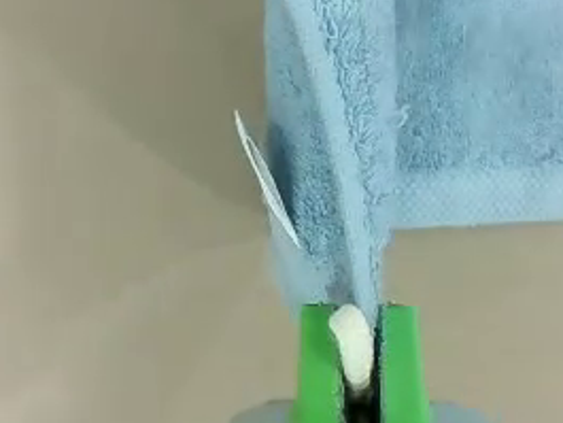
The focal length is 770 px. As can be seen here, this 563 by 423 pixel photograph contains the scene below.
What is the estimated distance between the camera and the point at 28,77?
22.4 centimetres

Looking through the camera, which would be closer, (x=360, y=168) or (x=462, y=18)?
(x=360, y=168)

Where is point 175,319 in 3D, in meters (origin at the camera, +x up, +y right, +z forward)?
(-0.037, -0.036, 0.257)

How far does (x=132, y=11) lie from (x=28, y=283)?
0.314 feet

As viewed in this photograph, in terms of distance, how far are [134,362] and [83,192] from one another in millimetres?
63

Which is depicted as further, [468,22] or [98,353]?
[98,353]

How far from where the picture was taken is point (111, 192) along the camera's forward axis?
239 mm

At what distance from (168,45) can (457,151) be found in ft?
0.323

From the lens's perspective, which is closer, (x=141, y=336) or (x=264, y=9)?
(x=264, y=9)

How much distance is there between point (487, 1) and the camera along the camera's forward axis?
0.752 feet

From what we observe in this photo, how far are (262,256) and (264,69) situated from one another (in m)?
0.062

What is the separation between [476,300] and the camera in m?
0.267

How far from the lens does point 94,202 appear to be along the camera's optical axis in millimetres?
240

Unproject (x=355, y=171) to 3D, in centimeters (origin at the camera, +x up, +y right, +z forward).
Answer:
(0.7, 1.4, 14.0)

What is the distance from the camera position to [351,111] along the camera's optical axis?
5.54 inches

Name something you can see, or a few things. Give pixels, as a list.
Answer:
- tag (260,166)

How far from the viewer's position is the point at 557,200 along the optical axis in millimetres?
256

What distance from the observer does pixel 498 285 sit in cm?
26.6
